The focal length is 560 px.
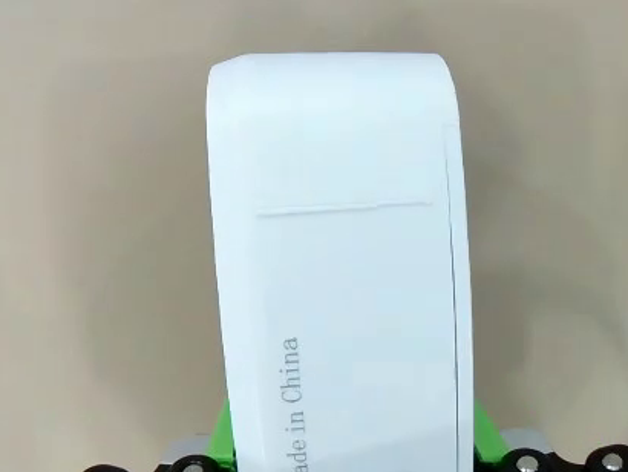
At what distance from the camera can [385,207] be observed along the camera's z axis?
0.348 feet

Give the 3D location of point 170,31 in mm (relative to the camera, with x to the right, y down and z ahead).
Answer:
(-49, -69, 177)

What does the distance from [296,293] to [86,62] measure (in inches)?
5.03

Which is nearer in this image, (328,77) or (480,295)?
(328,77)

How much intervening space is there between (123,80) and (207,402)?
0.111 metres

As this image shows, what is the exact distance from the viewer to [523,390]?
0.174m

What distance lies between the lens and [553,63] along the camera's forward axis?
0.569 feet

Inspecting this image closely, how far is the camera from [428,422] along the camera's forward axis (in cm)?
10.7

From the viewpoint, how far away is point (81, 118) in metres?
0.178

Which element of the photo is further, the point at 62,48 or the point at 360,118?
the point at 62,48

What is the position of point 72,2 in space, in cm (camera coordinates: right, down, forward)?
(-8.9, -8.5, 17.9)

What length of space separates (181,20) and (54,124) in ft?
0.187

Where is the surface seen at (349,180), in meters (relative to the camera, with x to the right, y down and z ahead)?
(0.007, -0.011, 0.106)

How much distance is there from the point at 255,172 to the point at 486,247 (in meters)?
0.098

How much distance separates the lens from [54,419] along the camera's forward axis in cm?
17.8

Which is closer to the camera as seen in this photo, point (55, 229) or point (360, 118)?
point (360, 118)

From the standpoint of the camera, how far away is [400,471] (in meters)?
0.106

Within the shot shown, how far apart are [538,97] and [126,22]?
144 millimetres

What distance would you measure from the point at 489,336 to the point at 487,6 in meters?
0.113

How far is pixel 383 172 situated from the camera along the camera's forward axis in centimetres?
10.6

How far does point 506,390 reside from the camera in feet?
0.570
